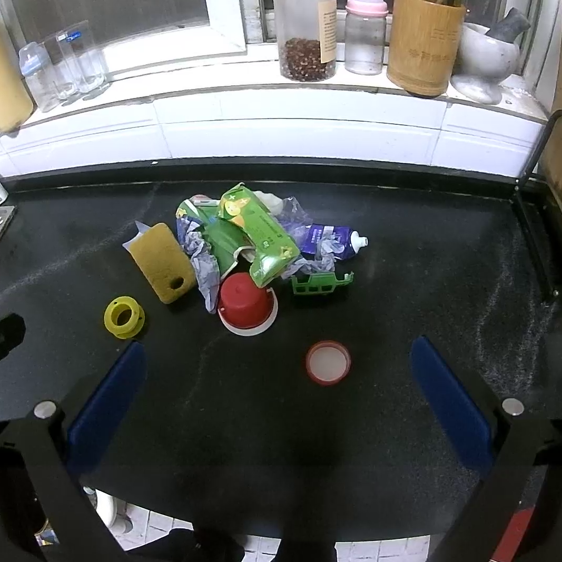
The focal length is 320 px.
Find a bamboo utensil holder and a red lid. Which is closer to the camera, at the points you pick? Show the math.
Bamboo utensil holder: at (425, 42), depth ≈ 31.5 cm
Red lid: at (328, 362), depth ≈ 35.4 cm
Comparison: 31.5 < 35.4
Closer to the camera: bamboo utensil holder
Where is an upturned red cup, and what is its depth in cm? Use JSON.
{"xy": [247, 307], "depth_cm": 36.5}
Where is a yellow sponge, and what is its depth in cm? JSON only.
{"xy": [166, 264], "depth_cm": 40.8}
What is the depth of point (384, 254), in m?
0.442
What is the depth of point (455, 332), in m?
0.364
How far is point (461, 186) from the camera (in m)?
0.487
